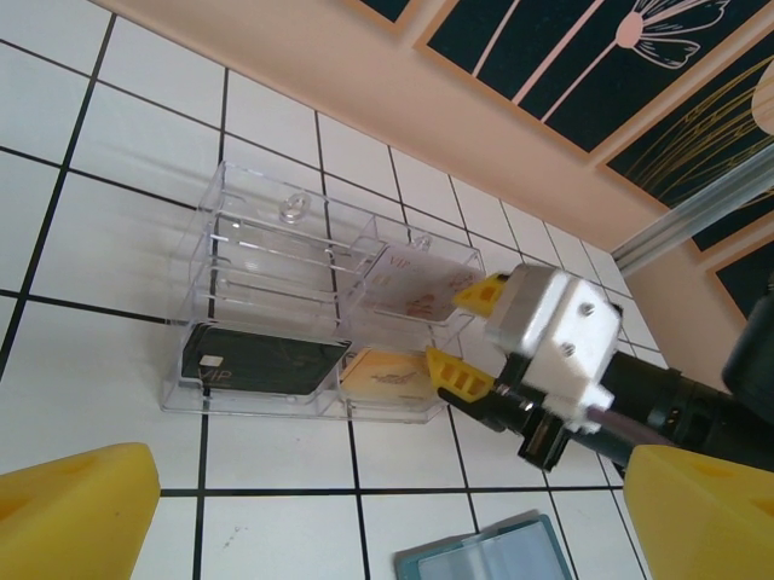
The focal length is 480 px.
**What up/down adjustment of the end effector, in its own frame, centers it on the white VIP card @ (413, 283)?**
Down by 6.8 centimetres.

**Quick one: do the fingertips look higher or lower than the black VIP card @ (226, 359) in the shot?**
Lower.

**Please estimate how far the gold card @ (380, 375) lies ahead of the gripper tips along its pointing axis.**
Around 19.9 centimetres.

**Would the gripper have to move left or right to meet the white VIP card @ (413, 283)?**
Right.

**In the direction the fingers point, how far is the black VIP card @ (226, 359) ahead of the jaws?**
Around 15.3 centimetres.

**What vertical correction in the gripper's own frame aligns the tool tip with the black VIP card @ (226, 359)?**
Down by 7.9 centimetres.

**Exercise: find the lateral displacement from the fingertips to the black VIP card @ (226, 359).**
Left by 9.0 centimetres.

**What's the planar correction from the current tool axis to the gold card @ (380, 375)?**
Left by 0.5 centimetres and down by 12.3 centimetres.

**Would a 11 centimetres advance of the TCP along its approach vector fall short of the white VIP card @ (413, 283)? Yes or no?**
Yes.

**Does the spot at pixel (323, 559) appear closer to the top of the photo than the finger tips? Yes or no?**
No.

